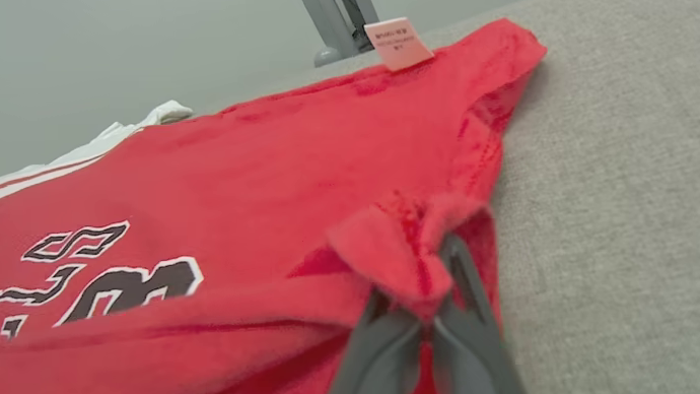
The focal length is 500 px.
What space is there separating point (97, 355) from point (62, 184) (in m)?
0.206

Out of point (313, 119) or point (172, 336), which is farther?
point (313, 119)

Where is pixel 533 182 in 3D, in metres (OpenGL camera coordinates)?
(0.066, 0.006, -0.173)

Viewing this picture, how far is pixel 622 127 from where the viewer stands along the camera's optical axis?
174 mm

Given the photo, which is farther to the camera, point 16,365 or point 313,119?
point 313,119

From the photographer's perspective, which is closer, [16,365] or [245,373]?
[245,373]

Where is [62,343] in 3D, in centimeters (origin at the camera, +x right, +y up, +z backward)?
(-10.1, -5.2, -19.1)

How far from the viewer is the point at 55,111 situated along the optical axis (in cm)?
77.9

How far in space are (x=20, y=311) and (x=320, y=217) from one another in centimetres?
15.6

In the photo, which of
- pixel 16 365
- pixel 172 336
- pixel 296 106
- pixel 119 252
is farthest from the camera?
pixel 296 106

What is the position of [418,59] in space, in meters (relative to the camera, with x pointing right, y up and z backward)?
(0.036, 0.070, -0.256)

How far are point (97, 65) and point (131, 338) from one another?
0.646m

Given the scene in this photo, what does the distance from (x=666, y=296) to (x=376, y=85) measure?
18.3cm

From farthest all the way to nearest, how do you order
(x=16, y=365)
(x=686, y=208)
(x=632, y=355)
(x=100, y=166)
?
(x=100, y=166) > (x=16, y=365) > (x=686, y=208) > (x=632, y=355)

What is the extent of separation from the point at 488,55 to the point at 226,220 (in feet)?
0.455

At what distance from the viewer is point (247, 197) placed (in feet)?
0.784

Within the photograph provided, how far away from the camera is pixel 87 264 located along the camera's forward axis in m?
0.259

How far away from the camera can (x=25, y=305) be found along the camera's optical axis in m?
0.255

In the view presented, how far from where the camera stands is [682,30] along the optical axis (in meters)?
0.203

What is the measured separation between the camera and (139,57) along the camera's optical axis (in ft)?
2.333

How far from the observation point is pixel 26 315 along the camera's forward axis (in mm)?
247

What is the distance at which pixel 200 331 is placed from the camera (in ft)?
0.538

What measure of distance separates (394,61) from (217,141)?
113mm
